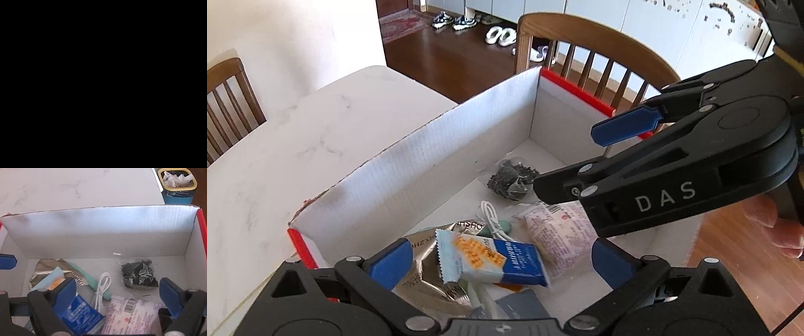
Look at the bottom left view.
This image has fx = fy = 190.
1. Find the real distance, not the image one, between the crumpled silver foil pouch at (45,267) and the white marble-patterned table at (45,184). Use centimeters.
Just about 28.6 cm.
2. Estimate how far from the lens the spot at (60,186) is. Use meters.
The camera is 0.442 m from the spot at (60,186).
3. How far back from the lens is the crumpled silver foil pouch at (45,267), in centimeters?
Around 25.8 cm.
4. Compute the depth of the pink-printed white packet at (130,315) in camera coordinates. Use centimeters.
Close to 21.3 cm.
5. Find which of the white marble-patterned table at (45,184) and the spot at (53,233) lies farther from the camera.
That would be the white marble-patterned table at (45,184).
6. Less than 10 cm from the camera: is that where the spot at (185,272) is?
no
